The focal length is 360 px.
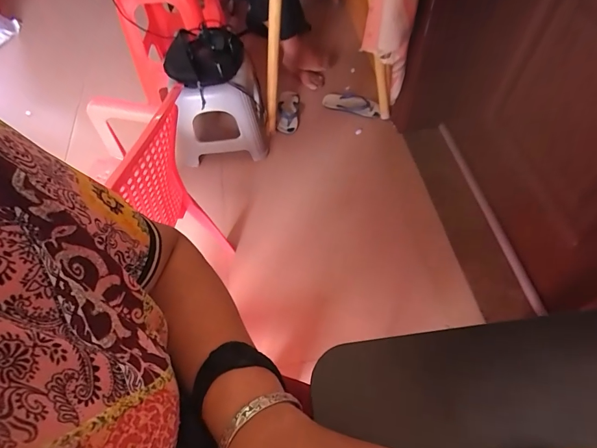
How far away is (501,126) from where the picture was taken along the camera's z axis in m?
1.25

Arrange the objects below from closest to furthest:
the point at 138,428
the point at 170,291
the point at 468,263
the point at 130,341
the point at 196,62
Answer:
the point at 138,428 < the point at 130,341 < the point at 170,291 < the point at 196,62 < the point at 468,263

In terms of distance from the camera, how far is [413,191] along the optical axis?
4.779ft

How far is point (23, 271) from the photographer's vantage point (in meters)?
0.18

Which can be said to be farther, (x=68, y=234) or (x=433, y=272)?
(x=433, y=272)

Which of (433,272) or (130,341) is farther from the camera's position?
(433,272)

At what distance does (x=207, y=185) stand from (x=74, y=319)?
3.932 ft

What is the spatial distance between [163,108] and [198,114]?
55.9 centimetres

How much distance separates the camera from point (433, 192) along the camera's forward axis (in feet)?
4.76

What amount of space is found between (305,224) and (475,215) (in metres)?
0.66

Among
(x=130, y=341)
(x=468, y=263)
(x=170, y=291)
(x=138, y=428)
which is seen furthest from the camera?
(x=468, y=263)

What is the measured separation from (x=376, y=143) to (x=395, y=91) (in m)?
0.28

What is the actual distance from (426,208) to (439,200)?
0.07 m

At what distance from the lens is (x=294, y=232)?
1514mm

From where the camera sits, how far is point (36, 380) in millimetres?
166

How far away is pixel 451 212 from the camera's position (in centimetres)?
141.1

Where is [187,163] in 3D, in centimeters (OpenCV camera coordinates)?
(-40.3, -22.0, 131.6)

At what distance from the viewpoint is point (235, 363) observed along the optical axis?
0.24 meters

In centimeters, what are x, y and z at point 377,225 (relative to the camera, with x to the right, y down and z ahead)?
(33.3, 0.7, 152.3)

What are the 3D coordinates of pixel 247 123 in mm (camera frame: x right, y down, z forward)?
(-174, -345, 1240)

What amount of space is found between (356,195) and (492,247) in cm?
55.6

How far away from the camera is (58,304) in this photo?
19.0 centimetres

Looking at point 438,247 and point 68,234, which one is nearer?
point 68,234
